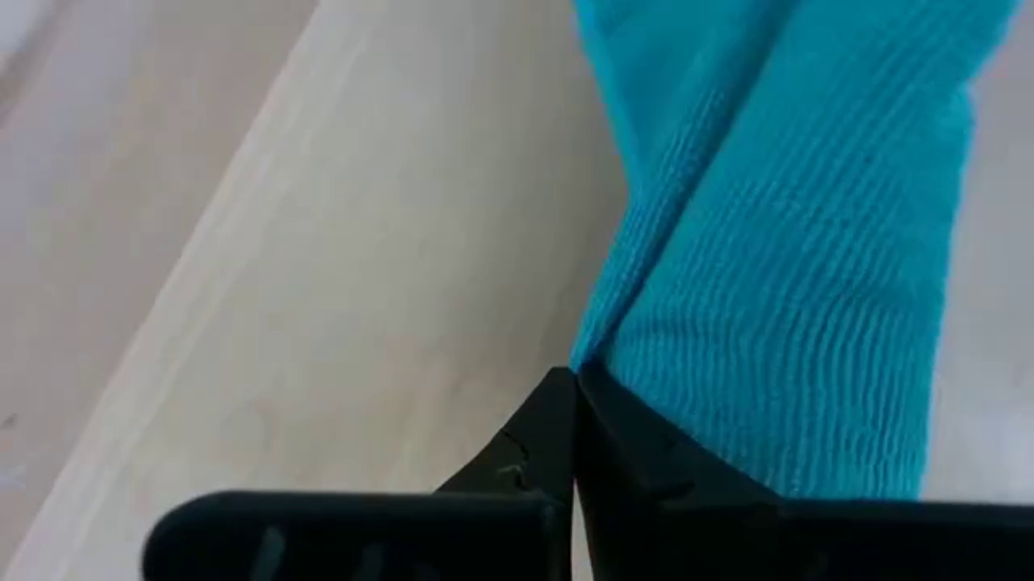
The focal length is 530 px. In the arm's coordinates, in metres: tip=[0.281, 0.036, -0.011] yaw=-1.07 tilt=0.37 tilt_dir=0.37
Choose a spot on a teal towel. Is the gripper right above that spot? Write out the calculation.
Teal towel: pixel (622, 349)
Where the gripper would land: (570, 386)
Error right in the picture ~ 0.009 m
Error up in the picture ~ 0.009 m
Picture right, in the arm's axes = (cos(yaw), sin(yaw)) = (cos(-1.07), sin(-1.07)) = (0.480, -0.877)
Picture up, in the arm's axes = (-sin(yaw), cos(yaw)) = (0.877, 0.480)
Move = error right * picture right + error up * picture up = 0.009 * (0.480, -0.877) + 0.009 * (0.877, 0.480) = (0.012, -0.004) m
Target = tip + move = (0.281, 0.036) + (0.012, -0.004) = (0.293, 0.032) m
Distance to move = sqrt(0.012**2 + (-0.004)**2) = 0.013 m
Lined up (within 0.02 m)? 0.013 < 0.02, so yes
